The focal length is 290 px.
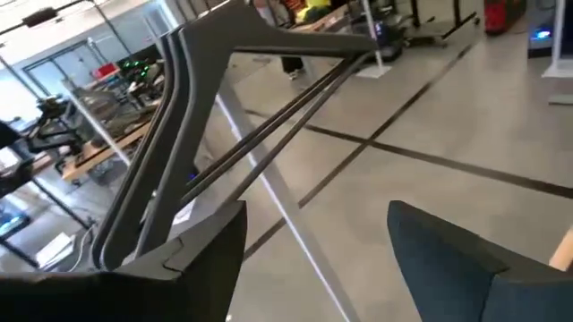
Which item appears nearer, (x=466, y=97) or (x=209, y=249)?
(x=209, y=249)

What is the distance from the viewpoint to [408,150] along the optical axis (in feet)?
7.118

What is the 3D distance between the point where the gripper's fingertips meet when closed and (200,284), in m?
0.054

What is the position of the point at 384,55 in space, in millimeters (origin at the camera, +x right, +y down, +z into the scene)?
(1186, -1344, 3560)

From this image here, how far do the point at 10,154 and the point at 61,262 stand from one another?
3.533 feet

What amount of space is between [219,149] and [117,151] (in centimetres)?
136.1

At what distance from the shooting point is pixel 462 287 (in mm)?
67

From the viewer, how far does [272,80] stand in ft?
15.348

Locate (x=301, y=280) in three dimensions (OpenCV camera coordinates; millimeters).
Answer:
(74, 673, 1665)

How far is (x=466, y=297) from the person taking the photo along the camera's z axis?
0.215 ft

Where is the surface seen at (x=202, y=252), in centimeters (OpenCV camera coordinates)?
(-2.0, 2.1, 6.7)

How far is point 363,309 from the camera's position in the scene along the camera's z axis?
140.0cm

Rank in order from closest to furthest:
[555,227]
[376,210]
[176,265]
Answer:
[176,265] < [555,227] < [376,210]

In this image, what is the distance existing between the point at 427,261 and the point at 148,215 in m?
0.254

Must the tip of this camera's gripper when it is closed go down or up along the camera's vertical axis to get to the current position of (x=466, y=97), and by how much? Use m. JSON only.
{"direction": "up", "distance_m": 0.576}

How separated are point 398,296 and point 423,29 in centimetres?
342.1

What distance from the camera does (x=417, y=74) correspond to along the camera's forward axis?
303.0 centimetres

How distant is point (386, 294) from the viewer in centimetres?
141.4

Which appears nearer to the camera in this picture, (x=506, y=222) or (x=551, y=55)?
(x=506, y=222)

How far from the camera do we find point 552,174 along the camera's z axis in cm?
156.1

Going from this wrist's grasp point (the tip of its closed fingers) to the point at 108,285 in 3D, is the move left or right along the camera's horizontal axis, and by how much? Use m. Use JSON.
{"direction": "left", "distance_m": 0.034}

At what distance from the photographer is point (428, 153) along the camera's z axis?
205.9 cm

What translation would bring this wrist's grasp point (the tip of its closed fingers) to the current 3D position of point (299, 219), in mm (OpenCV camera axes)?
(9, 77, 390)

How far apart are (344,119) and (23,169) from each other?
292.2 cm

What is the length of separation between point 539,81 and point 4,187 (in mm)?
4284

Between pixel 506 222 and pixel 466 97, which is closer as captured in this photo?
pixel 506 222

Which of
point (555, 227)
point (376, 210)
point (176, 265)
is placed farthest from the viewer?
point (376, 210)
